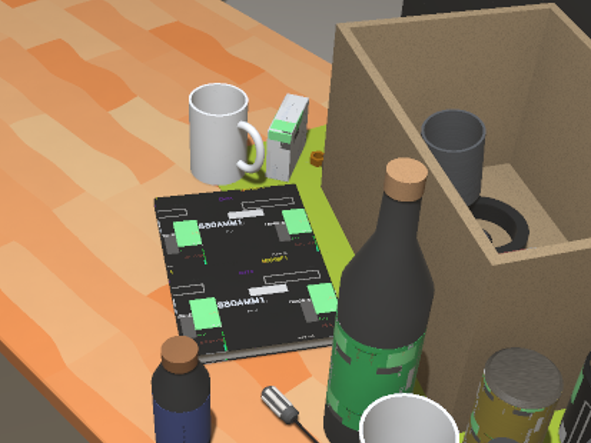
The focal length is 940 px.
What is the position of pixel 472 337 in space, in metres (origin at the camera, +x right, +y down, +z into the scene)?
(0.148, 0.097, 0.779)

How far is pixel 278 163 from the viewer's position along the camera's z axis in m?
1.129

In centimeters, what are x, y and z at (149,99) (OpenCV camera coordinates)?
(-19.3, -16.2, 126.2)

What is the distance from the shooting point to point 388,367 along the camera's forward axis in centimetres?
76.2

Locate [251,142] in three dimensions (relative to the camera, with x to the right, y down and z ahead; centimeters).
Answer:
(-5.6, -10.1, 120.3)

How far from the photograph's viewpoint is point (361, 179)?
992mm

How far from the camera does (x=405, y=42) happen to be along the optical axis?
3.361 ft

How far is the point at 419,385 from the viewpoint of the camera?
913 millimetres

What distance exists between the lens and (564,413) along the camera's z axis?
33.96 inches

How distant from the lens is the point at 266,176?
1.146 m

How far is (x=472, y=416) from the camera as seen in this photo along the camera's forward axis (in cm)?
80.7

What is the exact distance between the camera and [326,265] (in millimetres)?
1036
